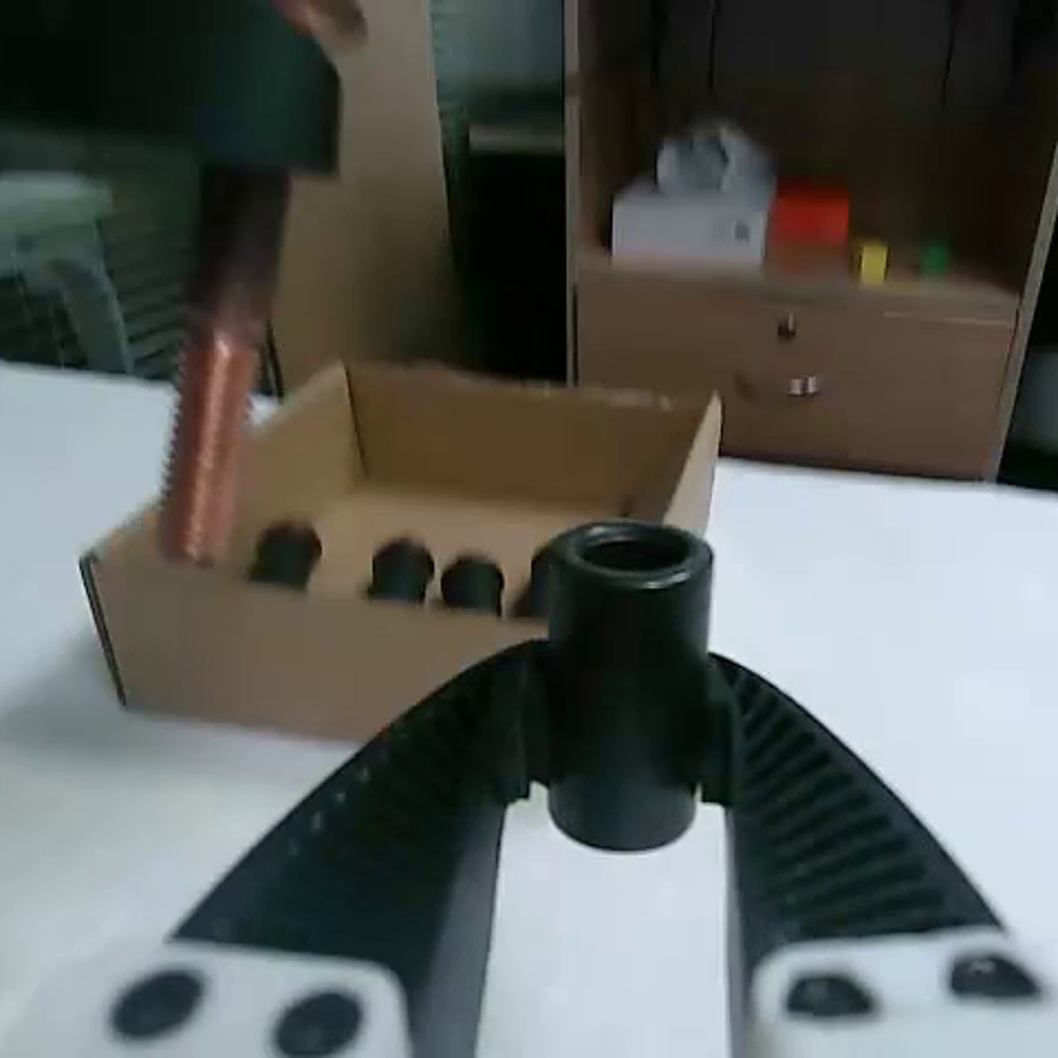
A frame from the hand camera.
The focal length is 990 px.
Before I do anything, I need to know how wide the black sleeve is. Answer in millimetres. Approx. 20 millimetres
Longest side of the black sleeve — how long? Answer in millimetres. Approx. 43 millimetres
